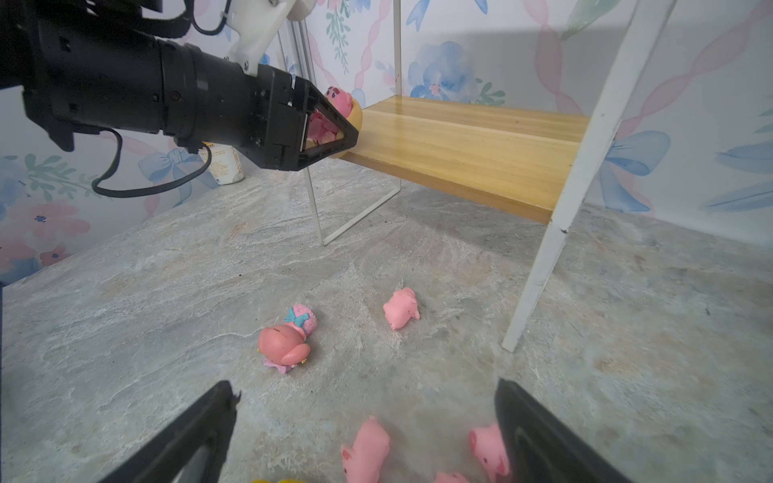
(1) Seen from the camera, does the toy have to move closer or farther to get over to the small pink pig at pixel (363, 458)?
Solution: closer
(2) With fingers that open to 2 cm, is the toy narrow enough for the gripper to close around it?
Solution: no
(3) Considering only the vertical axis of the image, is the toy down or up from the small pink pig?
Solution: up
